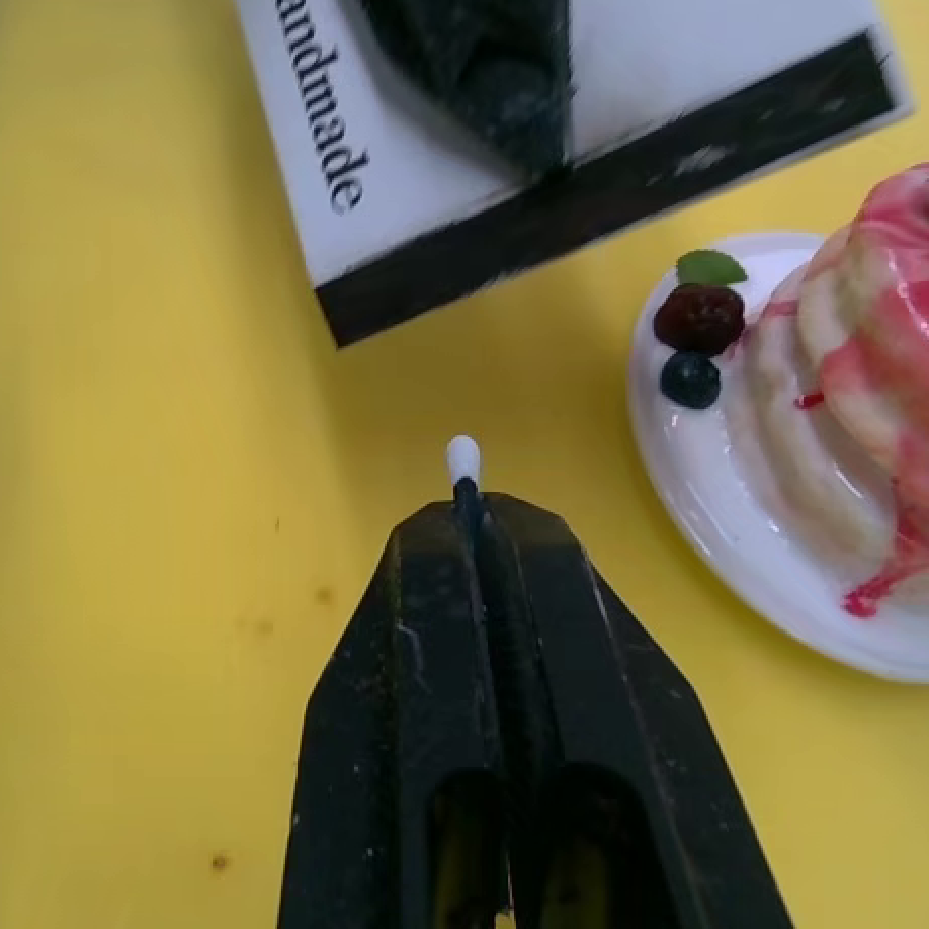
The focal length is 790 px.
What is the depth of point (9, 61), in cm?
20.9
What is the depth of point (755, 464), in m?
0.175
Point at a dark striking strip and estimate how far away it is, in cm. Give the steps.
Location: (814, 100)
Edges: (329, 321), (880, 70)
Size in pixels = √((880 − 329)² + (321 − 70)²) = 605 px
Actual size ≈ 8.2 cm
Distance = focal length × actual size ÷ size in pixels = 790 × 8.2 ÷ 605 = 10.7 cm
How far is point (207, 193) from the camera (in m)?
0.198
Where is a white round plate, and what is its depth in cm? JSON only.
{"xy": [770, 565], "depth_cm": 16.9}
